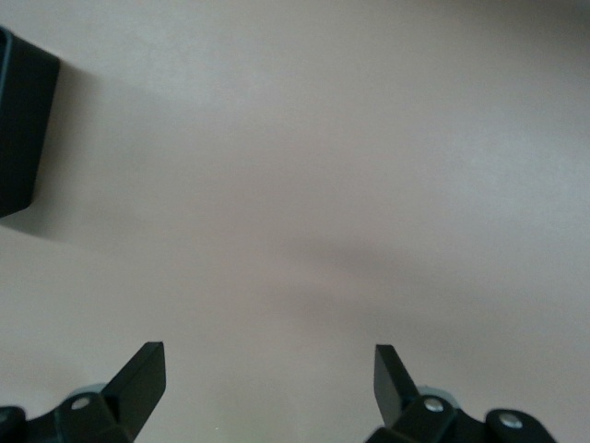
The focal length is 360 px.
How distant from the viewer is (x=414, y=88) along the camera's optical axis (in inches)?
19.57

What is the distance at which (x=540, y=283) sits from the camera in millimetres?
565

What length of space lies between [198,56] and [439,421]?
50.5cm

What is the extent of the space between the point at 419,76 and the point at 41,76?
1.626 ft

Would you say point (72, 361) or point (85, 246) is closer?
point (85, 246)

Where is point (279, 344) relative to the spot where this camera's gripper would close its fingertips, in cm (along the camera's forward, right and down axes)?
(41.0, -1.7, 13.6)

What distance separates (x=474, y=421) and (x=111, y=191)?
0.53 metres

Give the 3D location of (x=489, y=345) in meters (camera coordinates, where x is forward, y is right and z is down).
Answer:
(0.586, 0.317, 0.203)

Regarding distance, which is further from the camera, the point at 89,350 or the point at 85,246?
the point at 89,350

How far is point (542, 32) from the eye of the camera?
48.7cm

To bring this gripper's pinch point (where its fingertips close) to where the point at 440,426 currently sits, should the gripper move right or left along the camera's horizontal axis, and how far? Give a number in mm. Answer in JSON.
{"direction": "right", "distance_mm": 49}

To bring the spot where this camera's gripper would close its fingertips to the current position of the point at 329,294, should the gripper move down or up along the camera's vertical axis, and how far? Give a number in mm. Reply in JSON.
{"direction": "down", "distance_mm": 53}

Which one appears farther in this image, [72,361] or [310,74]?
[72,361]

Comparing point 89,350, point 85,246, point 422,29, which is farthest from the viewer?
point 89,350

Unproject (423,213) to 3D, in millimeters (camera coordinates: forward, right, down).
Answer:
(536, 190, -14)

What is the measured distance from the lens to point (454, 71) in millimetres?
494

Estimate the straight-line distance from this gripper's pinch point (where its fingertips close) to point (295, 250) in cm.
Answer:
37.8

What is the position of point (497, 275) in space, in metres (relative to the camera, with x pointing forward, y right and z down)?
(0.560, 0.316, 0.083)

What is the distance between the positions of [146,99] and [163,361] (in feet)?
1.42

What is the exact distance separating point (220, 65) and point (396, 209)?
12.70 inches

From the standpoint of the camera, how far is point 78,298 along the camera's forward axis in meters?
0.55

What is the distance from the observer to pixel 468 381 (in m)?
0.60

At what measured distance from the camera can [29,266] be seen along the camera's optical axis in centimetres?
53.3

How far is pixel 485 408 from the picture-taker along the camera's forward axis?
610mm

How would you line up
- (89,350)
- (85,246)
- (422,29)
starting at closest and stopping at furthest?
(422,29), (85,246), (89,350)

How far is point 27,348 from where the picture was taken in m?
0.56

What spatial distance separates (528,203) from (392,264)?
226 millimetres
